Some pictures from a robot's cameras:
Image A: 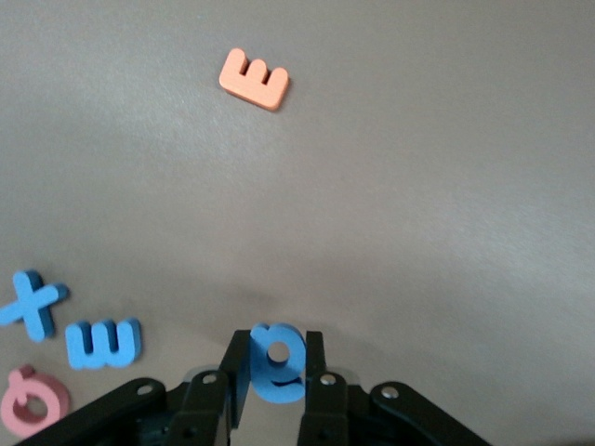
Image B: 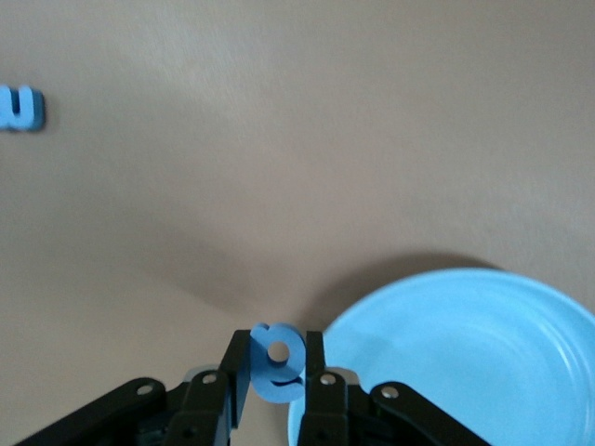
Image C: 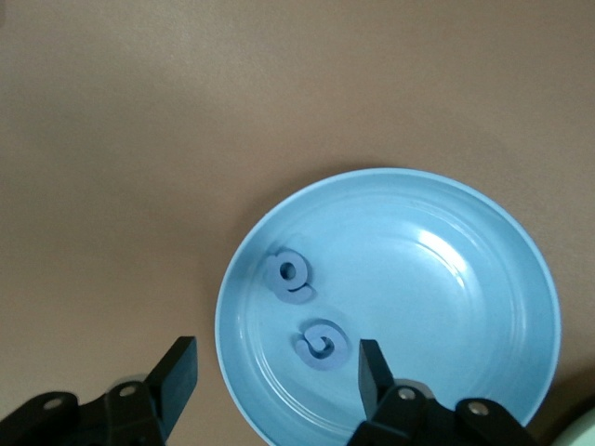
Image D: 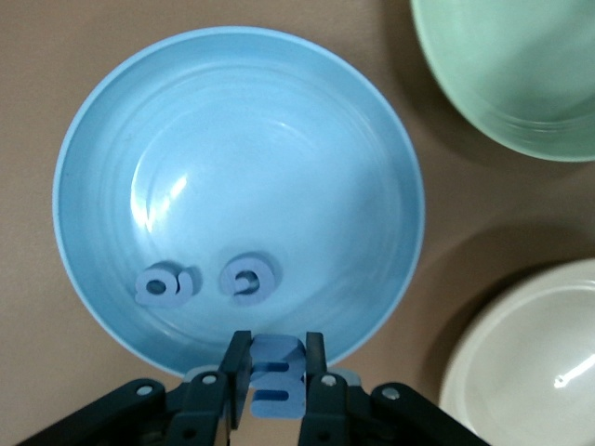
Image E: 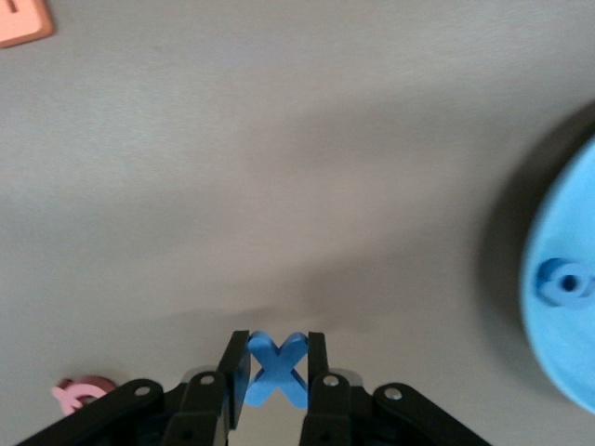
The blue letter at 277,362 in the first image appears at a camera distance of 15 centimetres.
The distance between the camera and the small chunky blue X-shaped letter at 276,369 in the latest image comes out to 15 centimetres.
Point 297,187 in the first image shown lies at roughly 19 centimetres from the camera.
